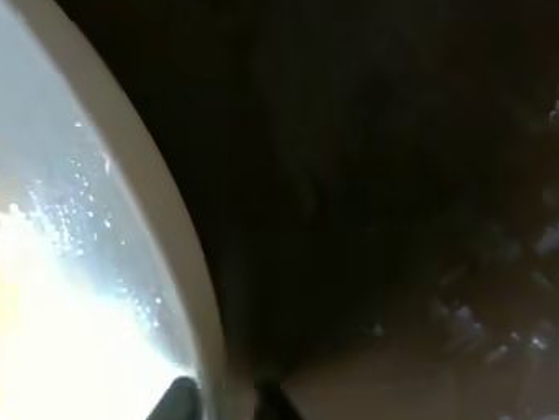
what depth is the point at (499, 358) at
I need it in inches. About 3.3 in.
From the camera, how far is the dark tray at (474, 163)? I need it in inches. About 2.9 in.
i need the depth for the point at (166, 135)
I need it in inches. About 3.5 in.
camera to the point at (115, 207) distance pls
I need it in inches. About 3.6 in.
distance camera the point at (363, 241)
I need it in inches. About 3.3 in.
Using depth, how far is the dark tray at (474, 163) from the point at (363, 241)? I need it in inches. About 0.8 in.
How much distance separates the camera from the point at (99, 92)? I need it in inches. About 3.3 in.
